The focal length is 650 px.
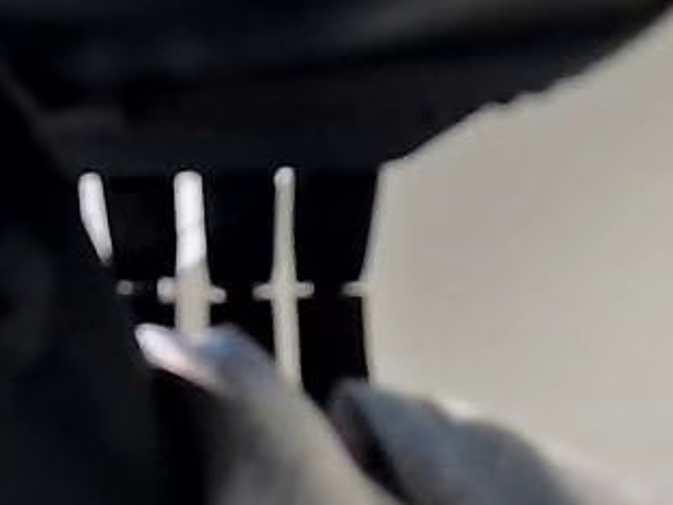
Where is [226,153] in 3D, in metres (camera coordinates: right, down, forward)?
(-0.014, -0.012, 0.081)

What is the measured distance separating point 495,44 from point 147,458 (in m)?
0.061

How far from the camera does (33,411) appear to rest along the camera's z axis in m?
0.064

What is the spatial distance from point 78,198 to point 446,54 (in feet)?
0.141

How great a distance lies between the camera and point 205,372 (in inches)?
4.02

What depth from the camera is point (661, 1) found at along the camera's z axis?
0.076 metres

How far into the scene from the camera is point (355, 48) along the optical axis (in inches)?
2.52

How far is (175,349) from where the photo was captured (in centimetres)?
10.7

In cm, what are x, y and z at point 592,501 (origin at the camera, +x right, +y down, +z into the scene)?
(3.5, 3.5, 9.6)

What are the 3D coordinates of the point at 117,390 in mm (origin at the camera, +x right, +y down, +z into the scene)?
(-26, 16, 73)

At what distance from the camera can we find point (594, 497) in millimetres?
96

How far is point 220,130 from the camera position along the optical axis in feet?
0.248

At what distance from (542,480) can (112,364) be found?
0.066 metres

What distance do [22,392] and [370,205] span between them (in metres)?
0.078

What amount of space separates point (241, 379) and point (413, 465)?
0.031 m

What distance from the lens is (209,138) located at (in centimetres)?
7.7

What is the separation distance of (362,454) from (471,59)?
67 mm

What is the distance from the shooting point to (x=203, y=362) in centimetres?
10.4
